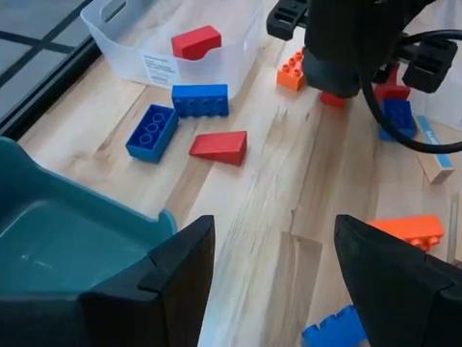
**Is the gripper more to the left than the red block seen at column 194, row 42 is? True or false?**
false

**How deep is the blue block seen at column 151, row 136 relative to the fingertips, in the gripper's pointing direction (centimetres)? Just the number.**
23.2

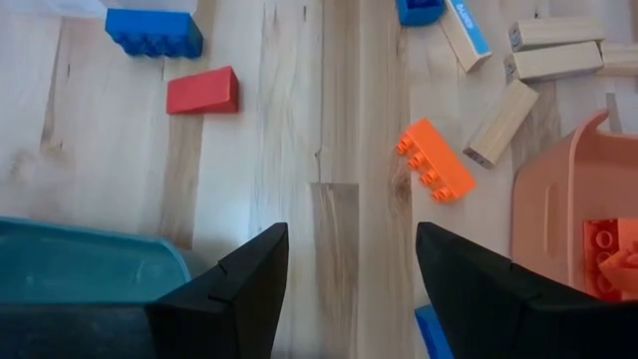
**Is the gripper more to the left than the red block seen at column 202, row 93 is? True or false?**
false

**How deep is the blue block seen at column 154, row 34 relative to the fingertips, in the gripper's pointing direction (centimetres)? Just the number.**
17.6

